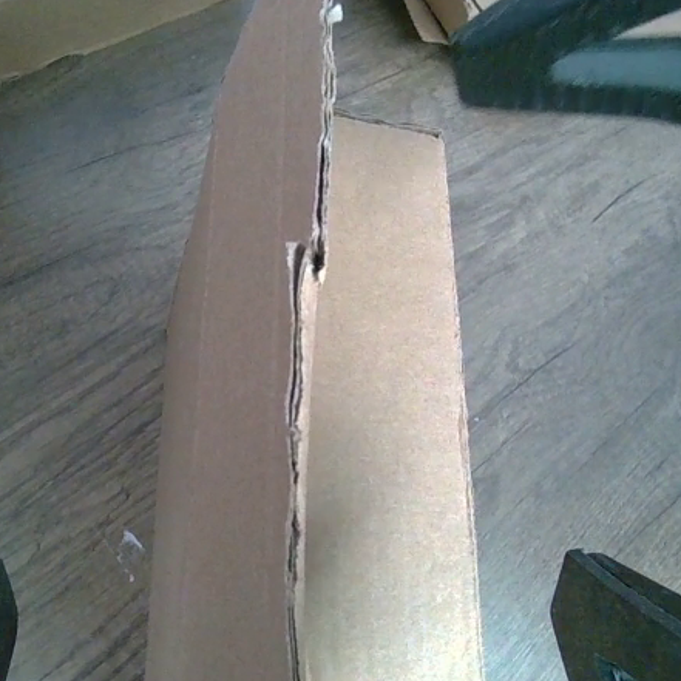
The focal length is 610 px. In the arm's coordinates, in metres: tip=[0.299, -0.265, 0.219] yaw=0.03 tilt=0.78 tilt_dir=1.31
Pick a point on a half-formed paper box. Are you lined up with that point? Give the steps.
Half-formed paper box: at (348, 613)
Spot straight below the gripper: (169, 574)
Error right in the image ~ 0.021 m
Error up in the image ~ -0.006 m
Image right, in the arm's axes = (cos(yaw), sin(yaw)) = (cos(0.03), sin(0.03)) = (1.000, 0.030)
Image up, in the arm's axes = (-sin(yaw), cos(yaw)) = (-0.030, 1.000)
Move = error right * image right + error up * image up = 0.021 * (1.000, 0.030) + (-0.006) * (-0.030, 1.000) = (0.021, -0.005) m
Target = tip + move = (0.299, -0.265) + (0.021, -0.005) = (0.320, -0.270) m
Length of the move = sqrt(0.021**2 + (-0.005)**2) = 0.022 m
Lined up (within 0.02 m)? 0.022 >= 0.02, so no
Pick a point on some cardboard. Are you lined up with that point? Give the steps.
Cardboard: at (13, 34)
Spot straight below the gripper: (169, 574)
Error right in the image ~ -0.095 m
Error up in the image ~ 0.267 m
Image right, in the arm's axes = (cos(yaw), sin(yaw)) = (cos(0.03), sin(0.03)) = (1.000, 0.030)
Image up, in the arm's axes = (-sin(yaw), cos(yaw)) = (-0.030, 1.000)
Move = error right * image right + error up * image up = -0.095 * (1.000, 0.030) + 0.267 * (-0.030, 1.000) = (-0.103, 0.264) m
Target = tip + move = (0.299, -0.265) + (-0.103, 0.264) = (0.196, -0.001) m
Length of the move = sqrt((-0.103)**2 + 0.264**2) = 0.283 m
Lined up (within 0.02 m)? 0.283 >= 0.02, so no
